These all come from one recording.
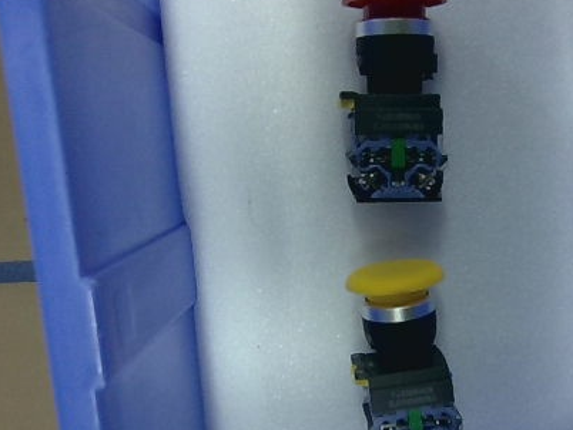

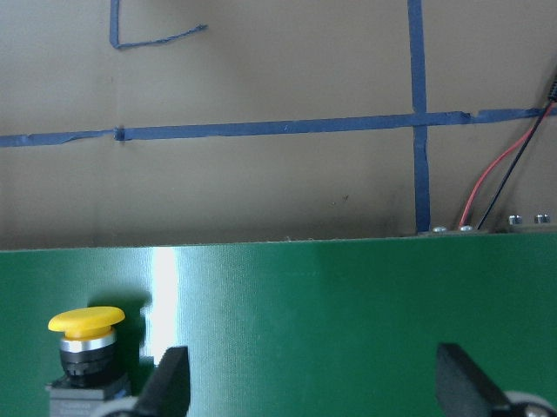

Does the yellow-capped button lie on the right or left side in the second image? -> left
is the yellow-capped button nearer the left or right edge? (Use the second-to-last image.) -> right
